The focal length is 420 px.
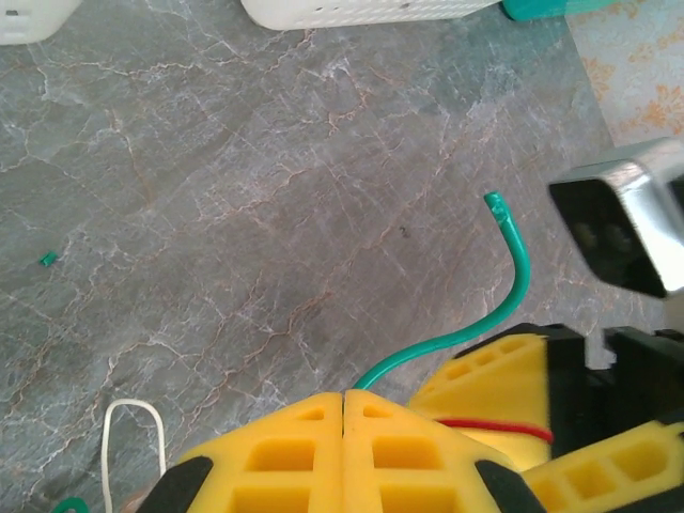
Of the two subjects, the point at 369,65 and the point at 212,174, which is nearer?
the point at 212,174

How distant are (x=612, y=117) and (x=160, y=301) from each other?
587mm

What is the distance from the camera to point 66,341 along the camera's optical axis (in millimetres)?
145

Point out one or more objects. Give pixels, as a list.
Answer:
- green cable (513, 289)

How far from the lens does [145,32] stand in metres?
0.18

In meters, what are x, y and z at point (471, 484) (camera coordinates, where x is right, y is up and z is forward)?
(0.019, -0.031, 0.057)

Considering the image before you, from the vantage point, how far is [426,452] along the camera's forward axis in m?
0.07

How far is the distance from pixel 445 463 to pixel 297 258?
14.8 centimetres

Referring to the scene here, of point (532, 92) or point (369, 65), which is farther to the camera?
point (532, 92)

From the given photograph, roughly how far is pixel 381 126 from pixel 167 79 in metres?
0.12

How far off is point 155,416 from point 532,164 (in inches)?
13.03

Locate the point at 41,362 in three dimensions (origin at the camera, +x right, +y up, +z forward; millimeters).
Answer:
(-99, -35, 140)

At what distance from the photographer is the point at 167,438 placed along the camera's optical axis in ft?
0.52

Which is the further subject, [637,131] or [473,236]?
[637,131]

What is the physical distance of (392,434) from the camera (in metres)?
0.07

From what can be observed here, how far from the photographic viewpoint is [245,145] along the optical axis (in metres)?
0.20

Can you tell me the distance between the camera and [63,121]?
15.7cm

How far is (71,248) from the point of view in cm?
15.1
